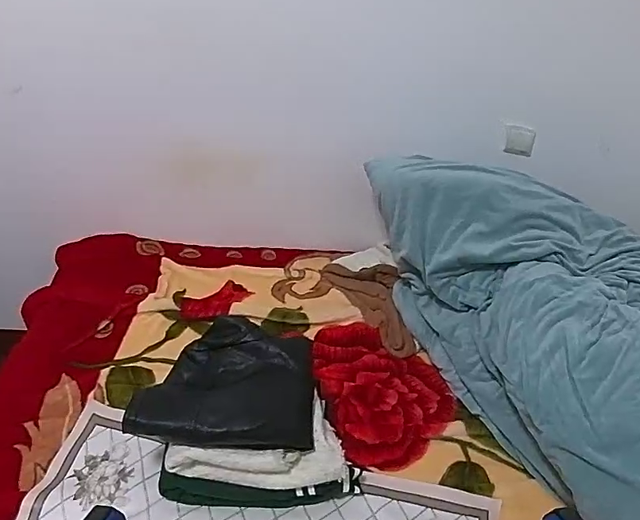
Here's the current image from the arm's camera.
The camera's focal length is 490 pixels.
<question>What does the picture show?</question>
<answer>A small stack of folded clothes lies on a floral blanket beside a rumpled blue-green duvet, against a pale wall.</answer>
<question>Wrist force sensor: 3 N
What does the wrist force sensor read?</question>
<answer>The wrist force sensor reads 3 N.</answer>
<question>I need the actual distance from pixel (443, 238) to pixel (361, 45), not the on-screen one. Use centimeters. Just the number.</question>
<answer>56.2</answer>
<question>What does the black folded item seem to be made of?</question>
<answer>It seems to be made of leather or a leather-like material.</answer>
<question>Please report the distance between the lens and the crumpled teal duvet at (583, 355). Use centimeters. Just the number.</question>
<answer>80.9</answer>
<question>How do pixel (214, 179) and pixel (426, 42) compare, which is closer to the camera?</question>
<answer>pixel (426, 42)</answer>
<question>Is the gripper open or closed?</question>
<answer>The gripper looks open, with its dark tips far apart at the bottom edge.</answer>
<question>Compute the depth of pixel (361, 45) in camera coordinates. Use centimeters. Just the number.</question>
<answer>120.7</answer>
